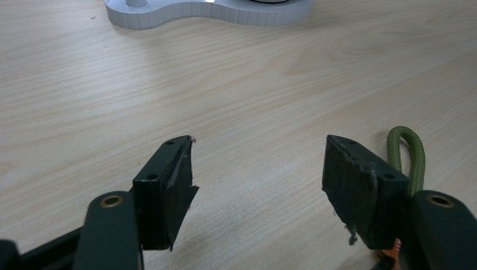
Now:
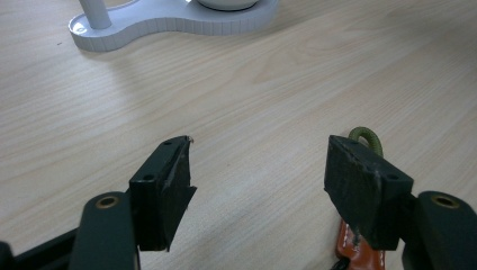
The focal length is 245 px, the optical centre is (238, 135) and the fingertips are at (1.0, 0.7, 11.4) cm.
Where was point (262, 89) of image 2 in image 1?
[297, 80]
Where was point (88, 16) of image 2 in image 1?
out of view
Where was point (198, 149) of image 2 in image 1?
[230, 131]
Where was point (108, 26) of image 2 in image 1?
[144, 5]
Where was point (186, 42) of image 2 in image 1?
[219, 28]
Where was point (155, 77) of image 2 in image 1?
[188, 58]
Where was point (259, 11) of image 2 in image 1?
[294, 6]
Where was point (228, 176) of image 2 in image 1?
[262, 161]
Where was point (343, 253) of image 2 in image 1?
[387, 252]
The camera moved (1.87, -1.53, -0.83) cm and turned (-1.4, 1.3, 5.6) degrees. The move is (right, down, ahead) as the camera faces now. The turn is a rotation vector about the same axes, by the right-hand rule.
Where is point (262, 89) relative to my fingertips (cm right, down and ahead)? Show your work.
Match in image 1: (297, 80)
Lens distortion: small
Without the rotation = (297, 80) rotated by (1.4, -1.3, -5.6) degrees = (286, 69)
Parallax in x = 286 - 262 = 24 px
Pixels from centre = 286 - 238 = 48 px
Depth = (focal length * move right - pixels from centre * move ahead) / parallax = (245 * 1.87 - 48 * (-0.83)) / 24 = (458.15 - (-39.84)) / 24 = 497.99 / 24 = 20.7 cm
Right of the camera = (x - centre x) * depth / focal length = (262 - 238) * 20.7 / 245 = 2.0 cm
Down from the camera = (y - centre y) * depth / focal length = (89 - 135) * 20.7 / 245 = -3.9 cm
Offset = (right, down, depth) - fingertips = (2.0, -3.9, 20.7) - (1.0, 0.7, 11.4) = (1.0, -4.6, 9.3) cm
Between the fingers? no
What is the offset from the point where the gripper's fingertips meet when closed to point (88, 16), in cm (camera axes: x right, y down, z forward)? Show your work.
Match in image 1: out of view, so can't triangulate
Depth: about 22.9 cm
Right of the camera: about -14.2 cm
Down from the camera: about -11.3 cm
Offset = (right, down, depth) - fingertips = (-14.2, -11.3, 22.9) - (1.0, 0.7, 11.4) = (-15.2, -12.0, 11.5) cm
Between the fingers? no
